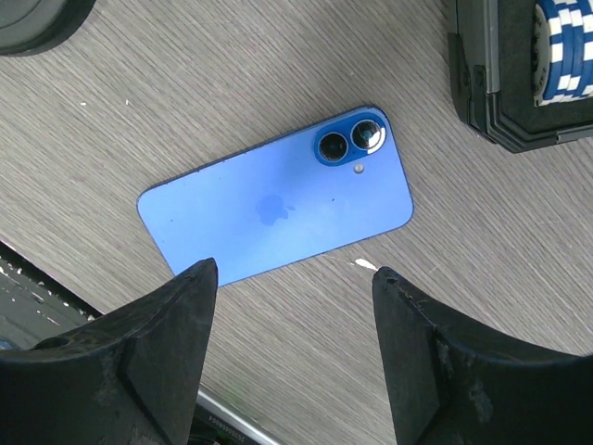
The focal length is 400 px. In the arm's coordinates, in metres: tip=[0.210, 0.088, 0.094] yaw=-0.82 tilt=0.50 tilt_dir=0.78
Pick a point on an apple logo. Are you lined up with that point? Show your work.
Apple logo: at (272, 209)
Where the gripper would land: (297, 200)
Gap right in the picture ≈ -0.013 m
Gap up in the picture ≈ -0.005 m
Picture right, in the arm's axes = (cos(yaw), sin(yaw)) = (cos(-0.82), sin(-0.82)) = (0.682, -0.731)
Picture up, in the arm's axes = (-sin(yaw), cos(yaw)) = (0.731, 0.682)
Move = gap right × picture right + gap up × picture up = -0.013 × (0.682, -0.731) + (-0.005) × (0.731, 0.682) = (-0.013, 0.006) m
New position = tip + move = (0.210, 0.088) + (-0.013, 0.006) = (0.197, 0.094) m
Length of the move = √((-0.013)² + 0.006²) = 0.014 m
Lined up (within 0.02 m)? 0.014 < 0.02, so yes
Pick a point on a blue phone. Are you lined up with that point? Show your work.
Blue phone: at (308, 194)
Where the gripper would land: (297, 200)
Gap right in the picture ≈ 0.006 m
Gap up in the picture ≈ 0.004 m
Picture right, in the arm's axes = (cos(yaw), sin(yaw)) = (cos(-0.82), sin(-0.82)) = (0.682, -0.731)
Picture up, in the arm's axes = (-sin(yaw), cos(yaw)) = (0.731, 0.682)
Move = gap right × picture right + gap up × picture up = 0.006 × (0.682, -0.731) + 0.004 × (0.731, 0.682) = (0.007, -0.002) m
New position = tip + move = (0.210, 0.088) + (0.007, -0.002) = (0.217, 0.086) m
Length of the move = √(0.007² + (-0.002)²) = 0.007 m
Lined up (within 0.02 m)? 0.007 < 0.02, so yes
